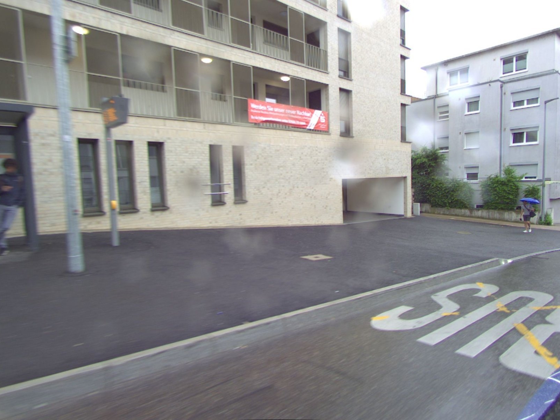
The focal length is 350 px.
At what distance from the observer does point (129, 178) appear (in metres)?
11.1

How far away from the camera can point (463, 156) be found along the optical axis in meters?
29.0

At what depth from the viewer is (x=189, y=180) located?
39.9ft

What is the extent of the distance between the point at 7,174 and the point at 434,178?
2862 centimetres

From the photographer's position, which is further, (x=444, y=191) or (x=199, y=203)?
(x=444, y=191)

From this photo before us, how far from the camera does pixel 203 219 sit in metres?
12.6

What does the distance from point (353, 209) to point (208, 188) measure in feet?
51.4

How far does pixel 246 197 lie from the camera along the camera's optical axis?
13.9m

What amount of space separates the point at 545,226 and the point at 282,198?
1799 cm

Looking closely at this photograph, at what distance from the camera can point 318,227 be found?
14989 millimetres

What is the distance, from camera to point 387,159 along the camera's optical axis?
20775 millimetres

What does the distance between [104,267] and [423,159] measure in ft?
92.0

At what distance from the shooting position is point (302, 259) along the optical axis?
8.09 m

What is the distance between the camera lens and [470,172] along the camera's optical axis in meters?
29.0

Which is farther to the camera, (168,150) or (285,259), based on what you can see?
(168,150)

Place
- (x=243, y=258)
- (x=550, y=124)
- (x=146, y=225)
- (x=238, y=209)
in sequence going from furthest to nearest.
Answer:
1. (x=550, y=124)
2. (x=238, y=209)
3. (x=146, y=225)
4. (x=243, y=258)

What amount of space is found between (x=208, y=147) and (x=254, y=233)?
3539 millimetres

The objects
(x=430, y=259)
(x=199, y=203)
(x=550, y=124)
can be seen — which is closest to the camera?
(x=430, y=259)

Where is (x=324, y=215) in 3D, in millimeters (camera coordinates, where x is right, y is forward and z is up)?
(2210, 17139, -272)

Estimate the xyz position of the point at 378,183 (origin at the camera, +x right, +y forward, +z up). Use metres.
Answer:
(6.89, 24.33, 1.82)

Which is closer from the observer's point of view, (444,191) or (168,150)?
(168,150)

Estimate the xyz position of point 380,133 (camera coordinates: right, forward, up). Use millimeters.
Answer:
(5894, 20230, 4283)

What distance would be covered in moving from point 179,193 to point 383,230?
29.7ft
